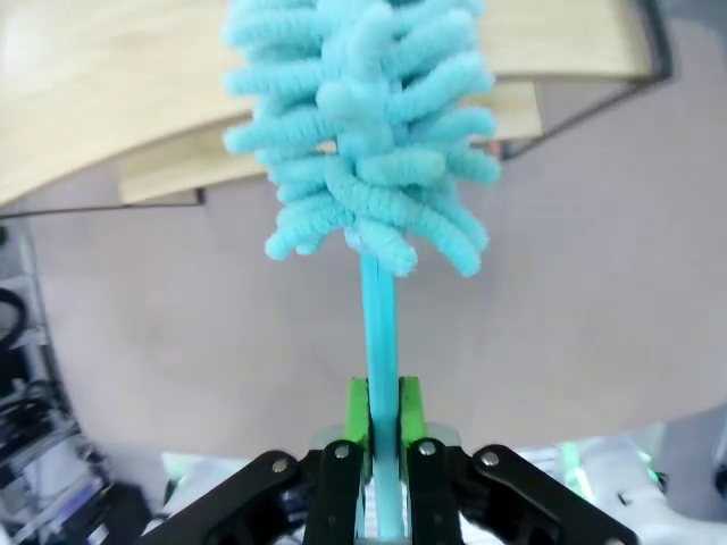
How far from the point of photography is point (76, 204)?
552mm

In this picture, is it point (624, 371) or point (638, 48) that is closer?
point (638, 48)

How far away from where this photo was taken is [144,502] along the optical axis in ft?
5.97

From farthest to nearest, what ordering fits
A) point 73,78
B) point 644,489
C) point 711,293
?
point 644,489 → point 711,293 → point 73,78

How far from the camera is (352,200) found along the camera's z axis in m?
0.11

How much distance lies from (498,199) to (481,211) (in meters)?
0.03

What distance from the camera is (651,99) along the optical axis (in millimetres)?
408

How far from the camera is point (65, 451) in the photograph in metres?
1.67

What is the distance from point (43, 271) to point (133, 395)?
0.29 m

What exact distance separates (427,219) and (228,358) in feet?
1.66

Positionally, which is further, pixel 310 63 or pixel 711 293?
pixel 711 293

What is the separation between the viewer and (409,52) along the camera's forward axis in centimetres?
9.8

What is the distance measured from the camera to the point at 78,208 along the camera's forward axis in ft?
1.81

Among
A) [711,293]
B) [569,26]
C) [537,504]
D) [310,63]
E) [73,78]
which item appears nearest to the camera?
[537,504]

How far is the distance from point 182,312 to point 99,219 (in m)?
0.21

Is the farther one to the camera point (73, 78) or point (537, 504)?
point (73, 78)

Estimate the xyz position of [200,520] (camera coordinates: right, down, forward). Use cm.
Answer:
(-3.7, 5.4, 7.7)

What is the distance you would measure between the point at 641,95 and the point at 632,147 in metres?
0.08

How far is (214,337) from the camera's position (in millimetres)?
556

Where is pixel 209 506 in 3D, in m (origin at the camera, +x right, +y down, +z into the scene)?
(-0.035, 0.052, 0.080)

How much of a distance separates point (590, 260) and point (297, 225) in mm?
461

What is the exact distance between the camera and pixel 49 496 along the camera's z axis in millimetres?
1492

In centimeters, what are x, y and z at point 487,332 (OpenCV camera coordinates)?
(15.9, 6.3, 50.0)
